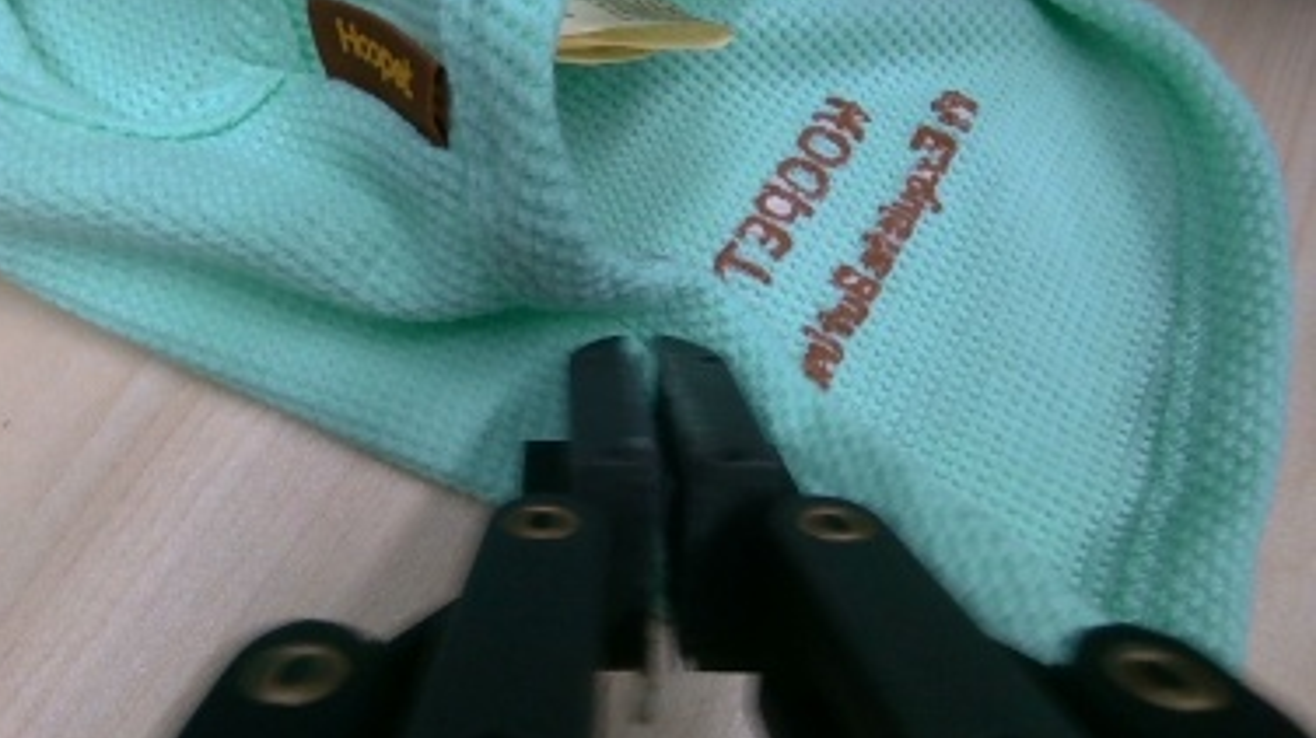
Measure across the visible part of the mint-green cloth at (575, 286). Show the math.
Real span ≈ 17.4 cm
Edge pixels: (8, 275), (1286, 302)
Apparent span = sqrt((1286 - 8)^2 + (302 - 275)^2) = 1278 px
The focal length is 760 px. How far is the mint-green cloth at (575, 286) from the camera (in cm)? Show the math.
Distance from the camera = focal length * real span / apparent span = 760 * 17.4 / 1278 = 10.3 cm
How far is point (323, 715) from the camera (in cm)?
5.4
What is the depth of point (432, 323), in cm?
9.9
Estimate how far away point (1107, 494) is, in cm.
9.9
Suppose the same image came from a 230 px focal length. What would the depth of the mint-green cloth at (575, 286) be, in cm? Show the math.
Distance from the camera = focal length * real span / apparent span = 230 * 17.4 / 1278 = 3.1 cm
